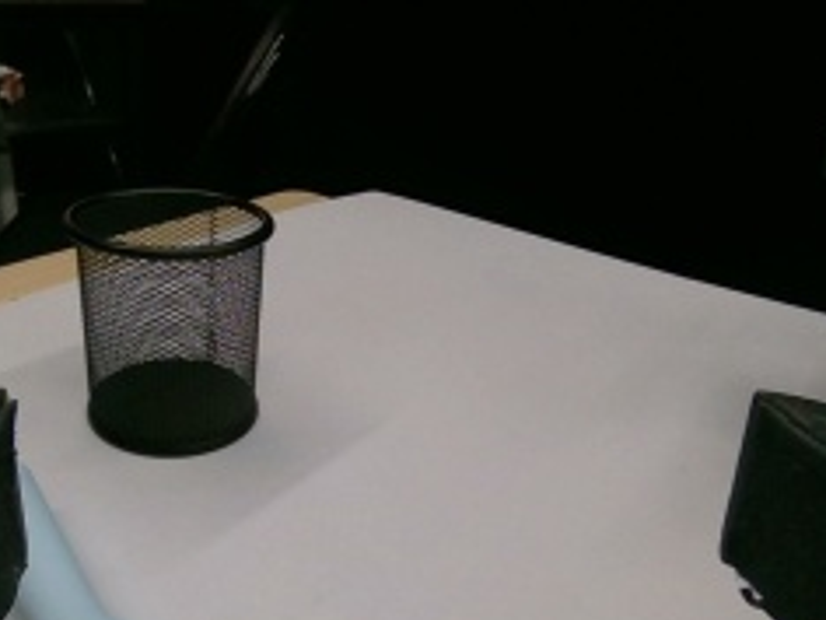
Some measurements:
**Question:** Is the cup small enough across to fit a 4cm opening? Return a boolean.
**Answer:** false

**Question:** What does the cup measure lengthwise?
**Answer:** 12.6cm

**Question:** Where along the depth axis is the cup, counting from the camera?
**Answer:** 33.2cm

